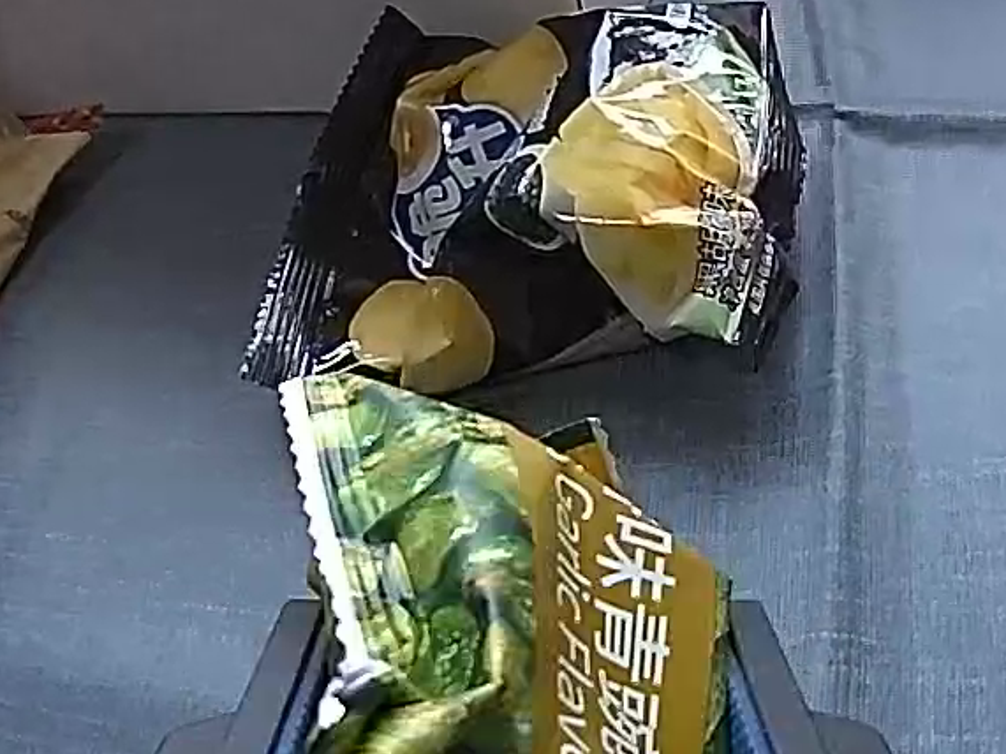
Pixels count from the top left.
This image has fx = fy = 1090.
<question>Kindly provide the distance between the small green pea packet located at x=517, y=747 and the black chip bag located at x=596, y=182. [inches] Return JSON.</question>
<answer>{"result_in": 5.2}</answer>
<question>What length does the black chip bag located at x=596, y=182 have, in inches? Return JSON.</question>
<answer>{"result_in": 4.4}</answer>
